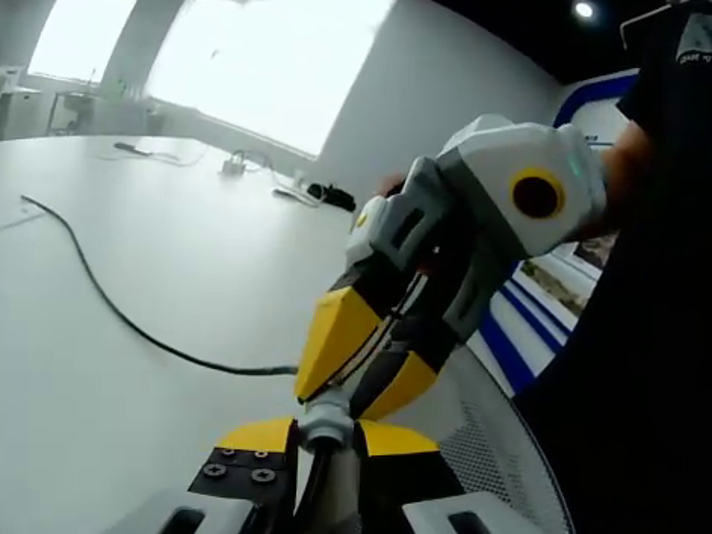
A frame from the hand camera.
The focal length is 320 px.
| depth diff the surface at (233,109) - the surface at (102,138) | 51.1 in |
| d(the surface at (58,344), the surface at (263,211)) | 32.9 in |
| depth diff the surface at (102,294) - the surface at (58,344) | 4.0 in |
| depth to the surface at (272,74) | 85.9 in |
| measured depth of the surface at (263,211) | 39.6 in |
| the surface at (410,118) depth from viewpoint | 86.0 in |
